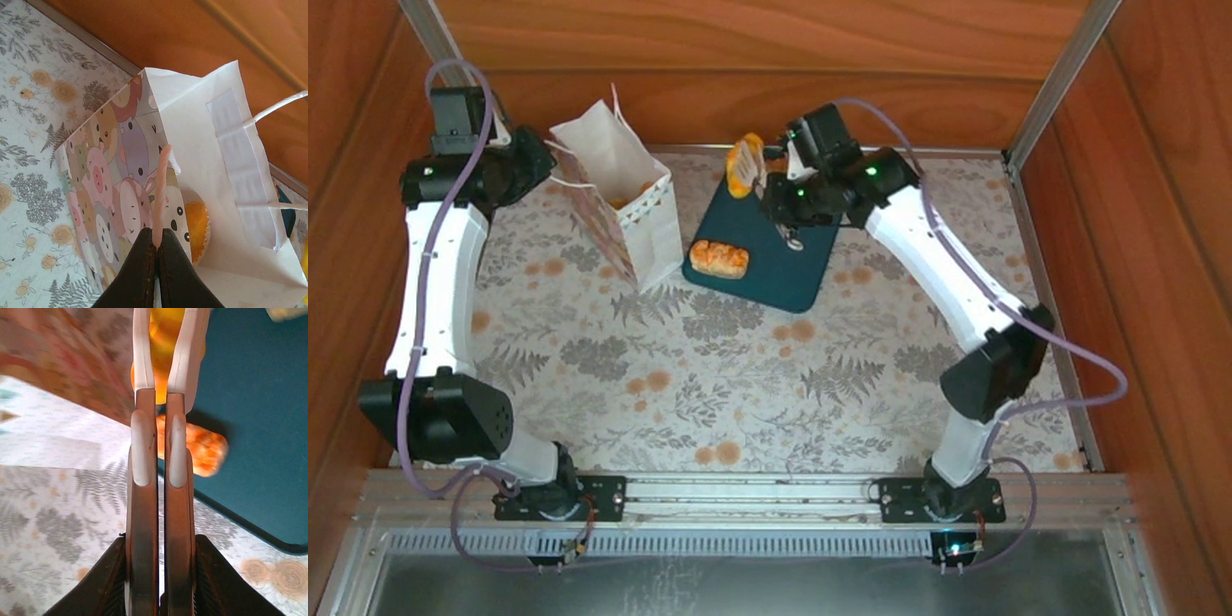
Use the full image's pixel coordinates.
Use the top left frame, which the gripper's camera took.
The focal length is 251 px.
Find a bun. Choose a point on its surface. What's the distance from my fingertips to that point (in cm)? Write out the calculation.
Where the fingertips would meet: pixel (155, 239), depth: about 9.6 cm
Bun: pixel (197, 222), depth: about 27.8 cm
Ahead = object depth - fingertip depth = 27.8 - 9.6 = 18.2 cm
Right of the fingertips: about 5.0 cm
Down from the fingertips: about 4.4 cm
Straight-line distance = sqrt(ahead^2 + right^2 + down^2) = sqrt(18.2^2 + 5.0^2 + 4.4^2) = 19.4 cm
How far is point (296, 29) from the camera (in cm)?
37.0
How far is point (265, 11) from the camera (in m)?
0.362
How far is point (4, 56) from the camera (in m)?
0.386
